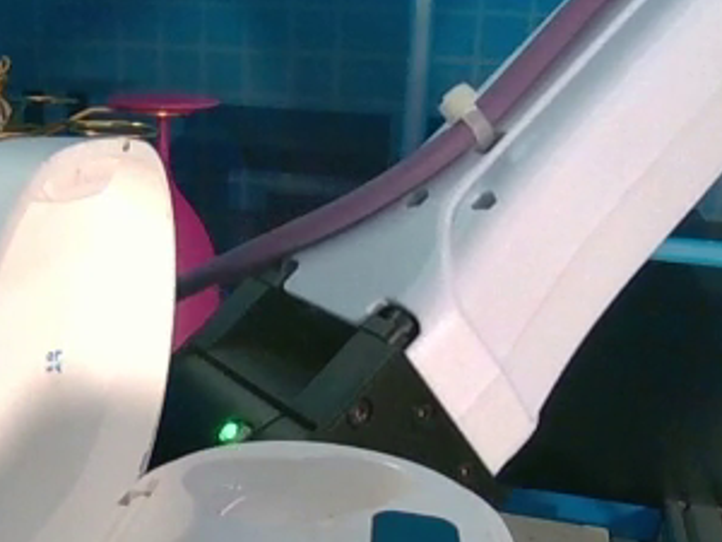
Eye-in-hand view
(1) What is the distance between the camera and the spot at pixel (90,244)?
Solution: 0.099 metres
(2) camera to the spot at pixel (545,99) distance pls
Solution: 0.244 metres
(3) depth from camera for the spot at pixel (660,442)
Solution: 0.764 metres
